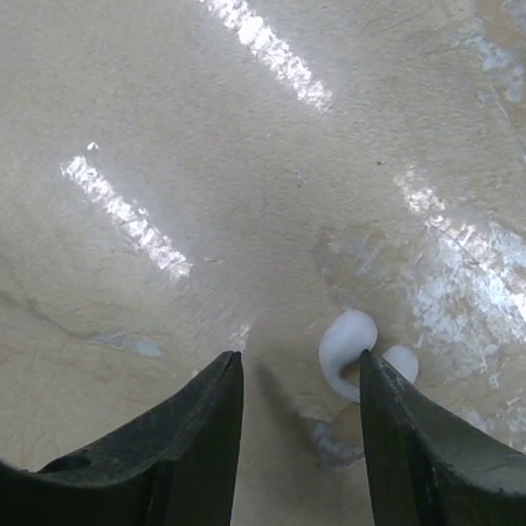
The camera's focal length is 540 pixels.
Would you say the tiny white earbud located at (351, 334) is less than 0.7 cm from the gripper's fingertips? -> no
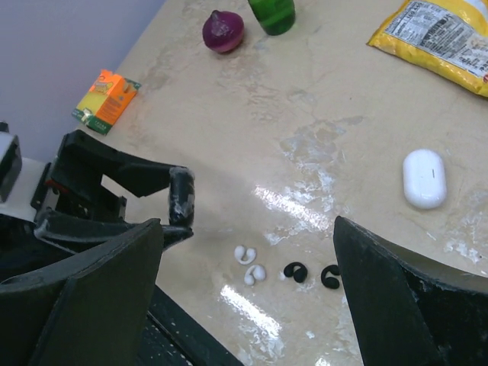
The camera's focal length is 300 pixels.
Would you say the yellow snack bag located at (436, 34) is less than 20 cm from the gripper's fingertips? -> no
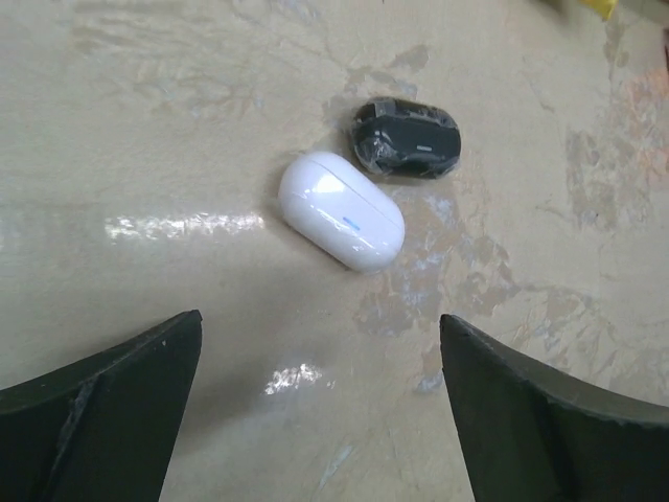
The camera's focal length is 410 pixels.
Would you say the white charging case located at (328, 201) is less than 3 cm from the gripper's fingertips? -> no
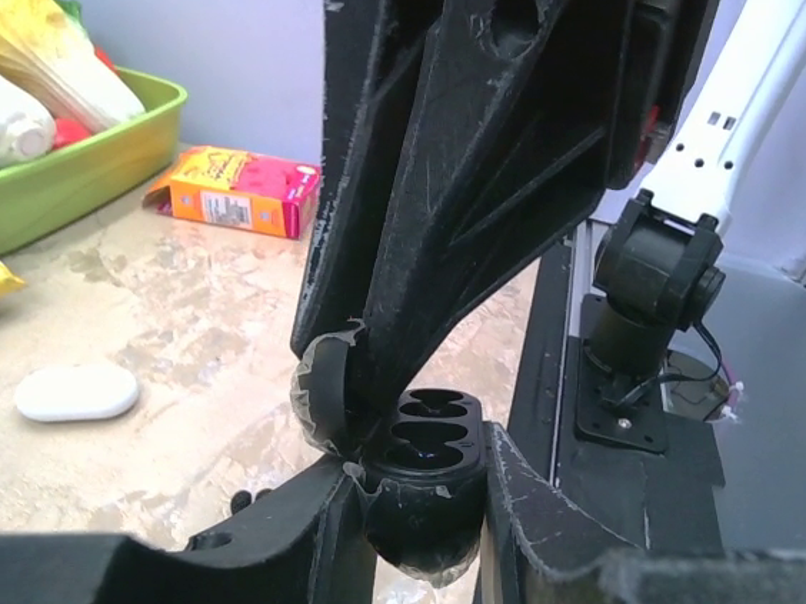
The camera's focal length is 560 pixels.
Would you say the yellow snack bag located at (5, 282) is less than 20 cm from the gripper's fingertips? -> no
